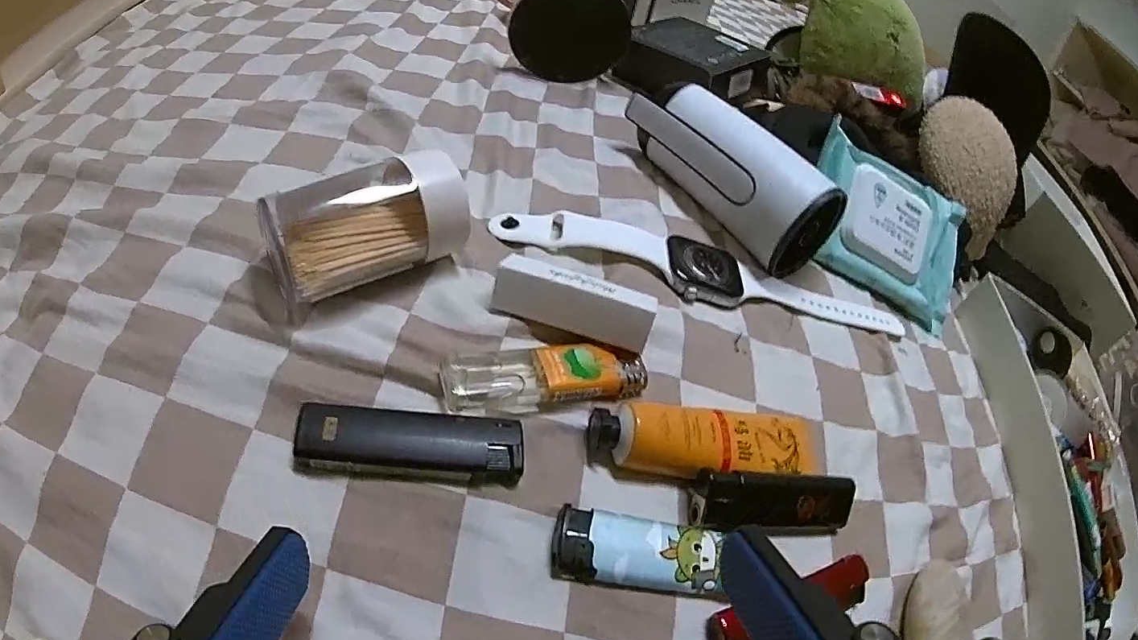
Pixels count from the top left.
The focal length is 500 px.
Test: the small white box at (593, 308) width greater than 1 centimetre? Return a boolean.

true

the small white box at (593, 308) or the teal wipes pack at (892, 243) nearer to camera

the small white box

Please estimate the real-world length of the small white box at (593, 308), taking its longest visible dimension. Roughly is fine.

6 centimetres

